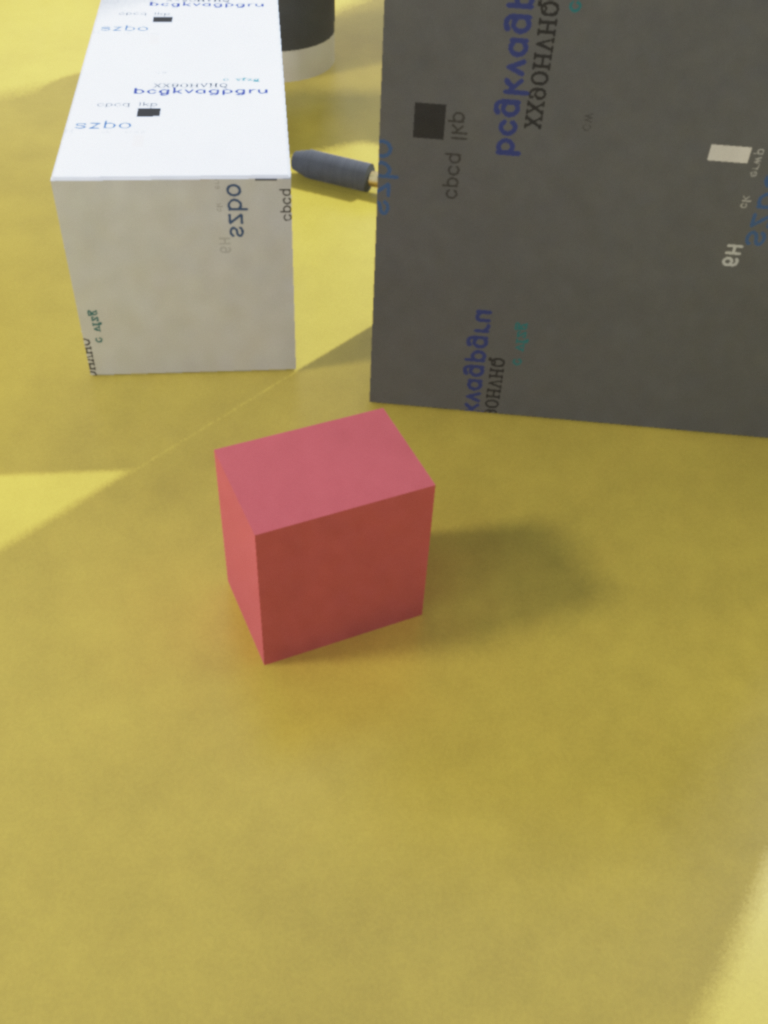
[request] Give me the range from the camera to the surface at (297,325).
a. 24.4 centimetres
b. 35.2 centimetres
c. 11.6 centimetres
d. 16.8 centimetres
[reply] b. 35.2 centimetres
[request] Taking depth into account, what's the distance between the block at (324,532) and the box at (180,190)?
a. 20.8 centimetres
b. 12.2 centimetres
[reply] b. 12.2 centimetres
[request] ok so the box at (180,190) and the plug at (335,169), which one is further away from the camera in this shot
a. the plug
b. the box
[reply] a. the plug
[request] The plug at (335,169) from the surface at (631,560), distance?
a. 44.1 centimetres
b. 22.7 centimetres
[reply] b. 22.7 centimetres
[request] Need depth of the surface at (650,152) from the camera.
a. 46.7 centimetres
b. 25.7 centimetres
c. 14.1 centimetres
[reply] b. 25.7 centimetres
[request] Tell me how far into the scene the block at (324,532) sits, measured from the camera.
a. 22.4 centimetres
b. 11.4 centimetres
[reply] a. 22.4 centimetres
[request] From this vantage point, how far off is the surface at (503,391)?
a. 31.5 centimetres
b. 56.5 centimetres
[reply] a. 31.5 centimetres
